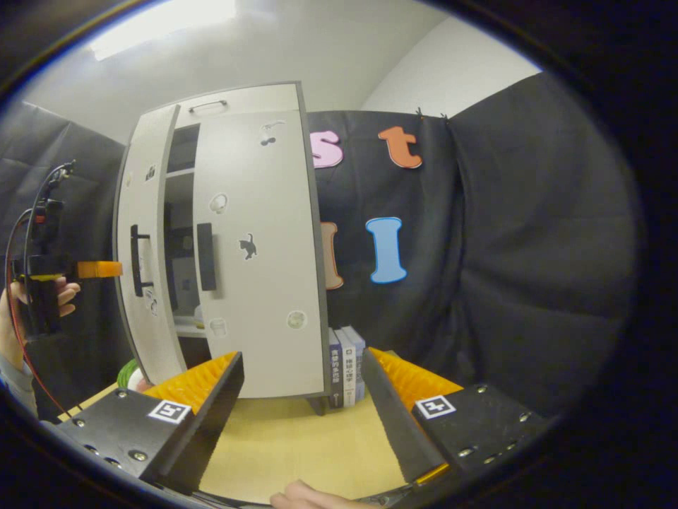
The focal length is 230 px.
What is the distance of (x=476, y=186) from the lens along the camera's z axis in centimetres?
95.0

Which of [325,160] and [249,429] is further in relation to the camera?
[325,160]

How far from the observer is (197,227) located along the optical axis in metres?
0.424

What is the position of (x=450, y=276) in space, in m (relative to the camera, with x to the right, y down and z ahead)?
(0.583, 0.124, 1.072)

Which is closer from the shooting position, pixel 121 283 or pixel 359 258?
pixel 121 283

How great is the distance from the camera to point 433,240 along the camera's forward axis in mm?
1031

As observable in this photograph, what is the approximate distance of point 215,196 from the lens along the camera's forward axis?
1.502 feet

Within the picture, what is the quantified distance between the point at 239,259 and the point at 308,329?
0.241 meters

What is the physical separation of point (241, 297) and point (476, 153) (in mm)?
1245

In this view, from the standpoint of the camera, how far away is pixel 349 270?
1.031 meters

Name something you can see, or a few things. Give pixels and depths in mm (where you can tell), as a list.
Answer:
- shoe cabinet (256,283): 471 mm
- tabletop (299,442)

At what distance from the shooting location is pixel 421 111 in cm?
104.8

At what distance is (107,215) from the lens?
733 mm

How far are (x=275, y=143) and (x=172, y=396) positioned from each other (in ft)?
1.905

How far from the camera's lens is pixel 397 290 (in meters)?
1.053

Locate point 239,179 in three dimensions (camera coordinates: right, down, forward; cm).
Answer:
(-22.7, -20.5, 46.9)

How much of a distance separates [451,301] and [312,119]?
1.318 m

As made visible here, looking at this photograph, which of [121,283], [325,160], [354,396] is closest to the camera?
[121,283]
